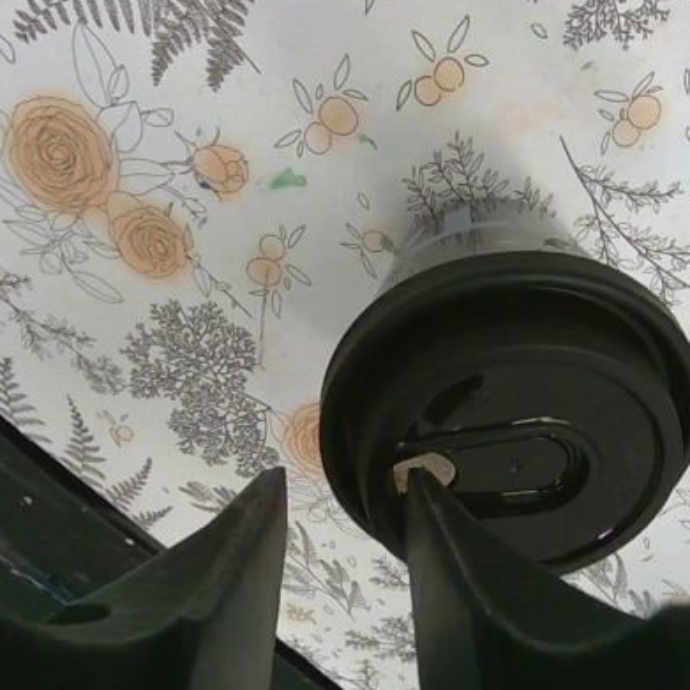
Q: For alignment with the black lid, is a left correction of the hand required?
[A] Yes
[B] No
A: B
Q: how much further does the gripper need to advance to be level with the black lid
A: 1.1 centimetres
